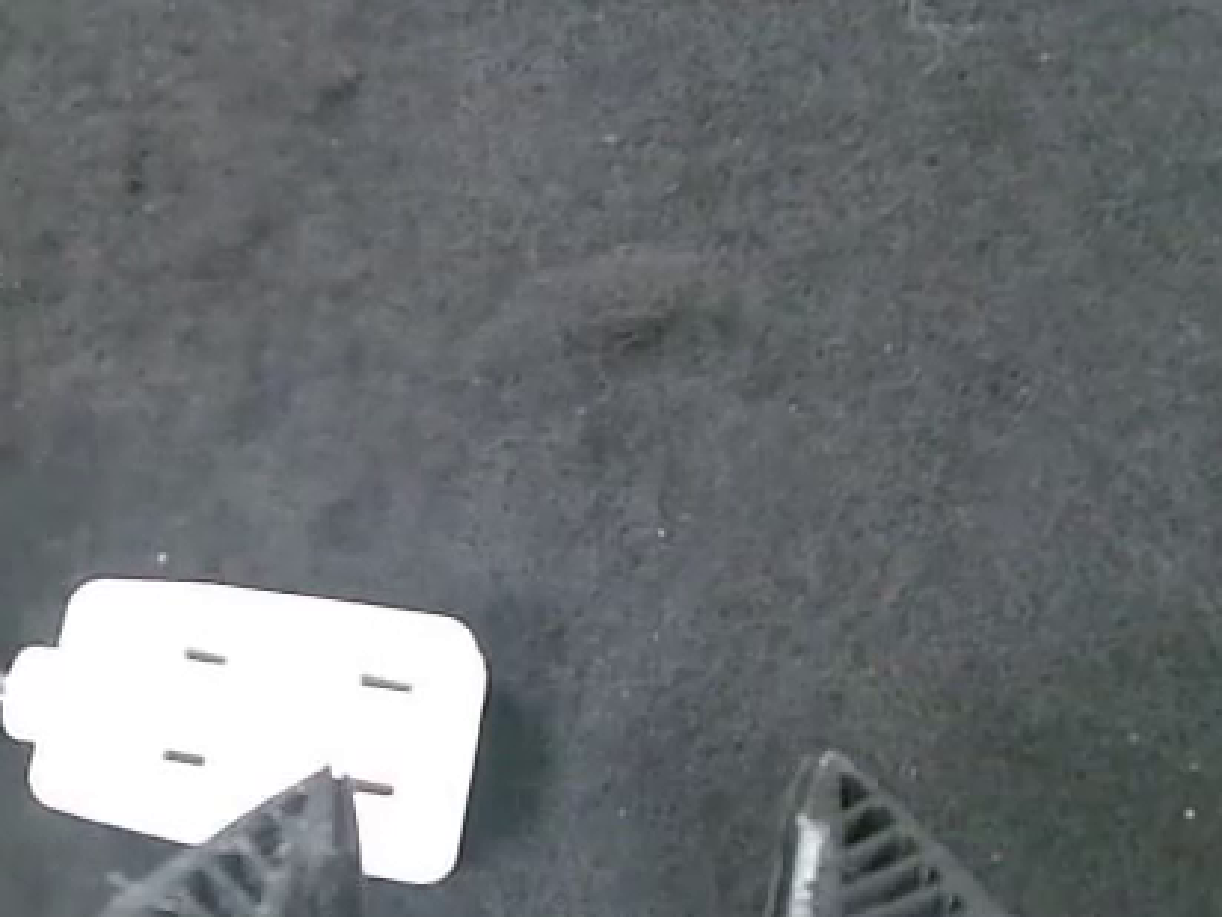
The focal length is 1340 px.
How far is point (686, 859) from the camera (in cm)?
16.1
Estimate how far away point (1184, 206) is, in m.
0.169
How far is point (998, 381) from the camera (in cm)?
16.8
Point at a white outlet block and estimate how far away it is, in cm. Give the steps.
Position in the image: (247, 719)
Edges: (9, 675), (476, 759)
Size in the image = √((476 - 9)² + (759 - 675)²) = 474 px
Actual size ≈ 5.8 cm
Depth = focal length × actual size / size in the image = 1340 × 5.8 / 474 = 16.4 cm
